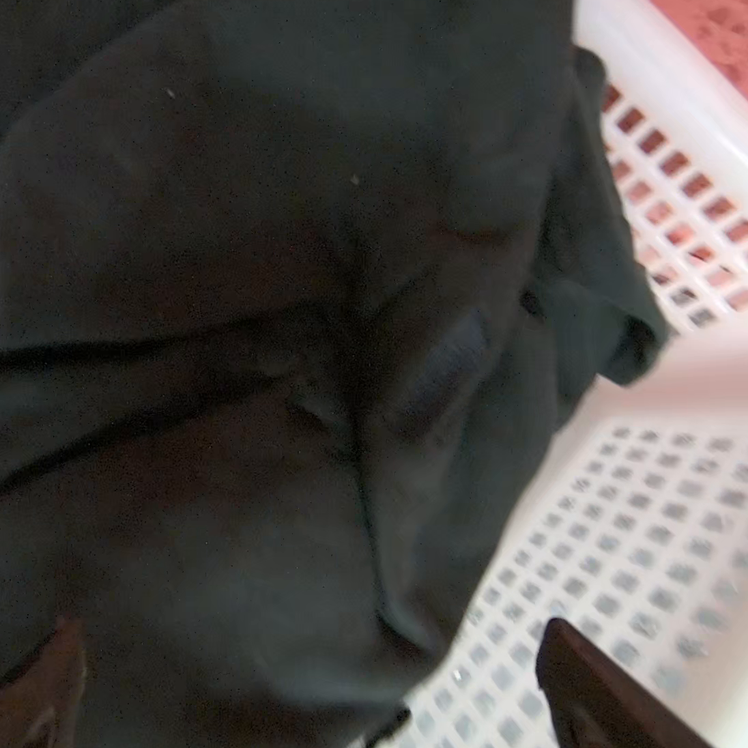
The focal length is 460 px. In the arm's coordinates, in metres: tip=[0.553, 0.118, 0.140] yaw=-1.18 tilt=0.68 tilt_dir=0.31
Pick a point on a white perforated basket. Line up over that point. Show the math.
White perforated basket: pixel (723, 497)
Going straight down, the gripper lands at: (297, 601)
Error right in the picture ≈ 0.144 m
Error up in the picture ≈ 0.027 m
Picture right, in the arm's axes = (cos(yaw), sin(yaw)) = (cos(-1.18), sin(-1.18)) = (0.381, -0.925)
Picture up, in the arm's axes = (-sin(yaw), cos(yaw)) = (0.925, 0.381)
Move = error right * picture right + error up * picture up = 0.144 * (0.381, -0.925) + 0.027 * (0.925, 0.381) = (0.080, -0.123) m
New position = tip + move = (0.553, 0.118) + (0.080, -0.123) = (0.633, -0.005) m
Length of the move = sqrt(0.080^2 + (-0.123)^2) = 0.147 m
Lined up before the move (within 0.02 m)? 0.147 >= 0.02, so no
